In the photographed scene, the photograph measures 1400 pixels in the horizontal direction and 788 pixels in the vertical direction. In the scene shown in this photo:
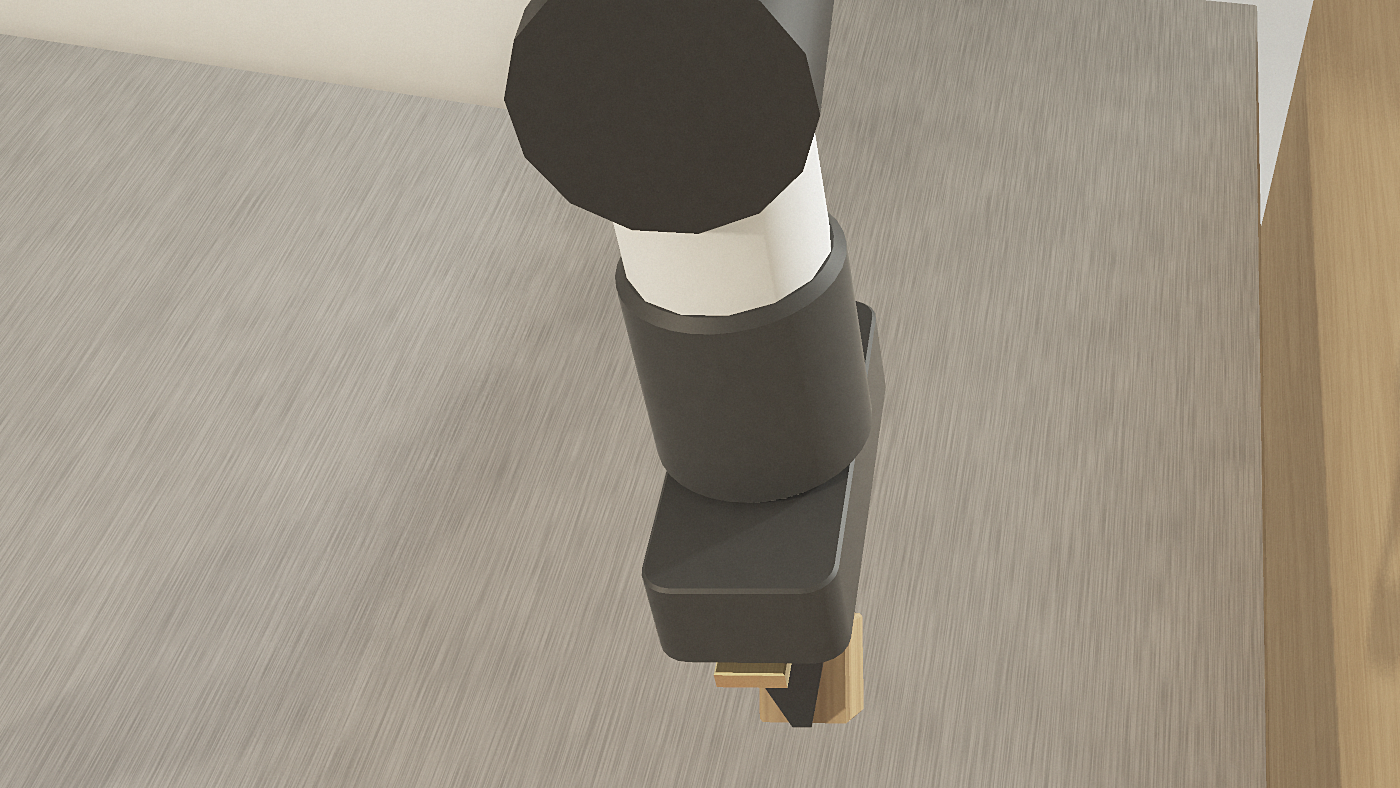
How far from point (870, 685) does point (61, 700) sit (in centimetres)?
37.5

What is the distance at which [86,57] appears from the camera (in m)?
1.313

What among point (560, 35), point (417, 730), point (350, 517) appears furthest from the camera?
point (350, 517)

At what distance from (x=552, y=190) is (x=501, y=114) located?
9.3 cm

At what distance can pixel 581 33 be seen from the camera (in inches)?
16.74

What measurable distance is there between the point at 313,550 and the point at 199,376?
157mm

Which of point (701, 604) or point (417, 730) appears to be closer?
point (701, 604)

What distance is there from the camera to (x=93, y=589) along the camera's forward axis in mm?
948

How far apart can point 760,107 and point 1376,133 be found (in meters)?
0.695

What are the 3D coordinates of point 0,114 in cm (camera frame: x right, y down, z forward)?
(-45.7, -18.3, 126.2)

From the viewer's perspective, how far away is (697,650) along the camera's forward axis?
524mm

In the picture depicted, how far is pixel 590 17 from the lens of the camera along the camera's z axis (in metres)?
0.422

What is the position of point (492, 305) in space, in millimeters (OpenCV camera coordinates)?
(-119, -51, 1111)

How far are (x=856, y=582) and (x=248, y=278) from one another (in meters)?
0.681

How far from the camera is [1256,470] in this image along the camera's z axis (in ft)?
3.296

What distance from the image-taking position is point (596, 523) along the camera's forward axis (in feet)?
3.212

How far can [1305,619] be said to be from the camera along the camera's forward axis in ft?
3.448

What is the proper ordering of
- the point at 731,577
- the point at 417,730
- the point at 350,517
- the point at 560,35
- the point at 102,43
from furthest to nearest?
the point at 350,517 > the point at 417,730 > the point at 731,577 > the point at 102,43 > the point at 560,35

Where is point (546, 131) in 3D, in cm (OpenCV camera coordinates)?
(-3.5, -6.0, 44.4)

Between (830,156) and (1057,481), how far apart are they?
12.27 inches

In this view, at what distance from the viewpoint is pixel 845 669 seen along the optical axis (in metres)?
0.597

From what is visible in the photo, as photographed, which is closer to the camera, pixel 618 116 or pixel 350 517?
pixel 618 116
